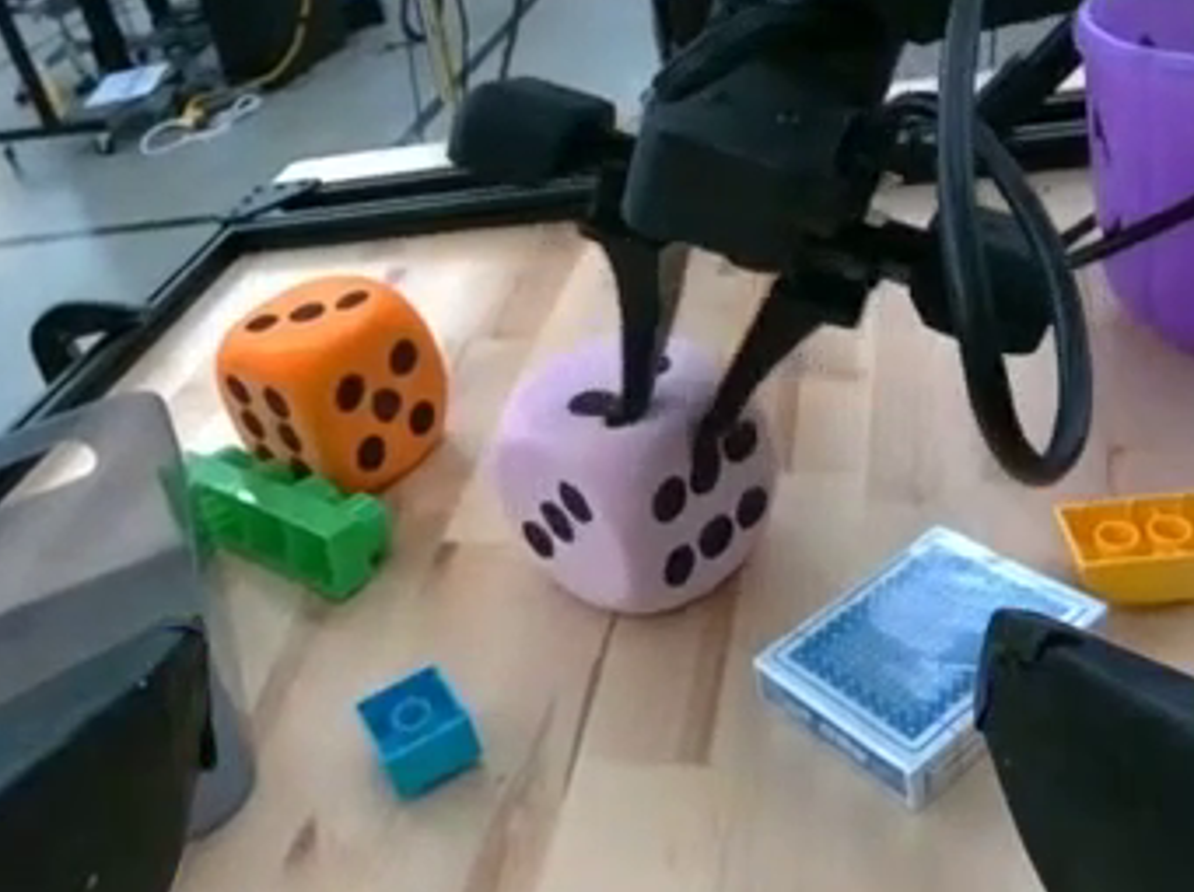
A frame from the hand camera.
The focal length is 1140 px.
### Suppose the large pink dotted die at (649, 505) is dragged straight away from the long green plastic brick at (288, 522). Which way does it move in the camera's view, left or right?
right

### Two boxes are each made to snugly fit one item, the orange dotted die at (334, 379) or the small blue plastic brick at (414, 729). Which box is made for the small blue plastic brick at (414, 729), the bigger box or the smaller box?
the smaller box

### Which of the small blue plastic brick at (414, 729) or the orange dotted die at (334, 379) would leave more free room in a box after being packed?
the small blue plastic brick

